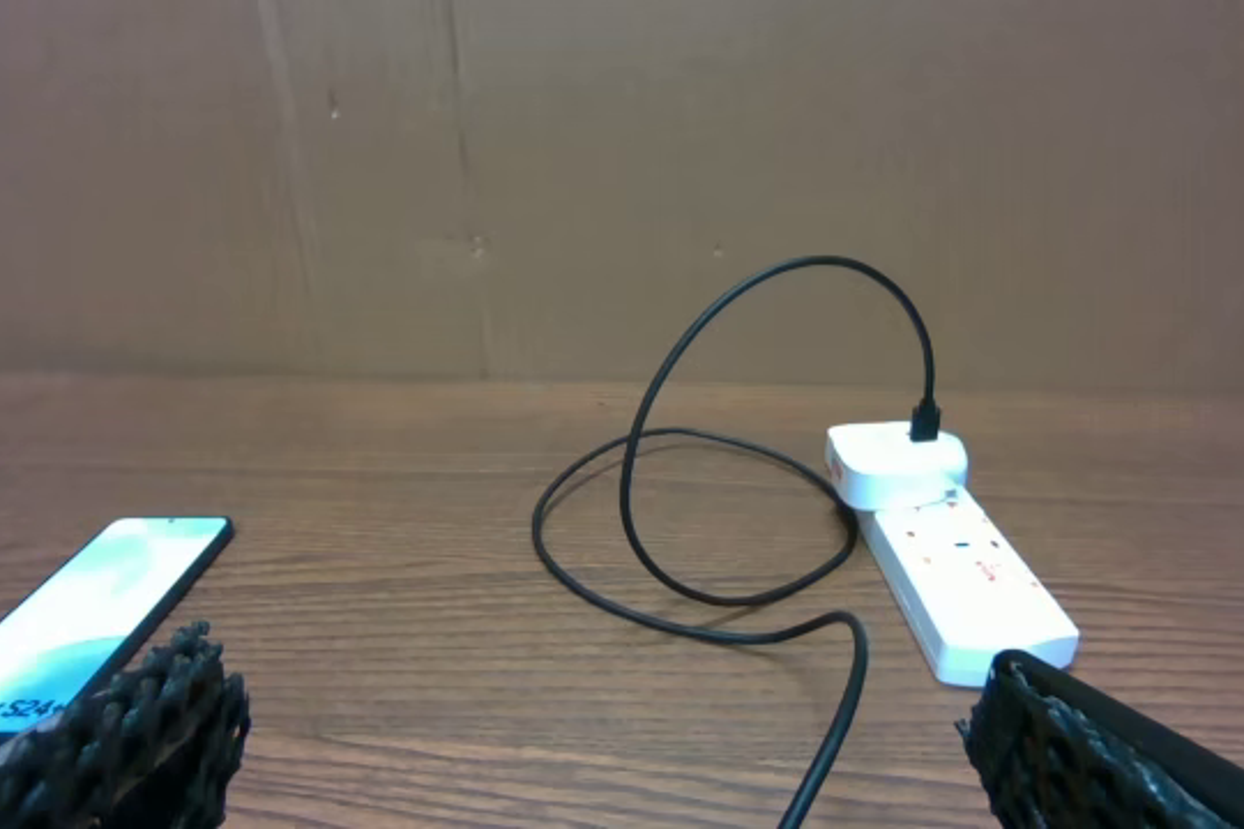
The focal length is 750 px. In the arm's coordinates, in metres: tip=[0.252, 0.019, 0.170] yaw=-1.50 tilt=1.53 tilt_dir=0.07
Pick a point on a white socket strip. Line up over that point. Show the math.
White socket strip: pixel (947, 553)
Spot straight below the gripper: below the image
Offset right in the image ≈ 0.156 m
Offset up in the image ≈ 0.228 m
Image right, in the arm's axes = (cos(yaw), sin(yaw)) = (cos(-1.50), sin(-1.50)) = (0.071, -0.997)
Image up, in the arm's axes = (-sin(yaw), cos(yaw)) = (0.997, 0.071)
Move = offset right · image right + offset up · image up = 0.156 · (0.071, -0.997) + 0.228 · (0.997, 0.071) = (0.238, -0.139) m
Goal = tip + move = (0.252, 0.019) + (0.238, -0.139) = (0.490, -0.120) m
Distance to move = √(0.238² + (-0.139)²) = 0.276 m
Lined up already (within 0.02 m)? 0.276 ≥ 0.02, so no
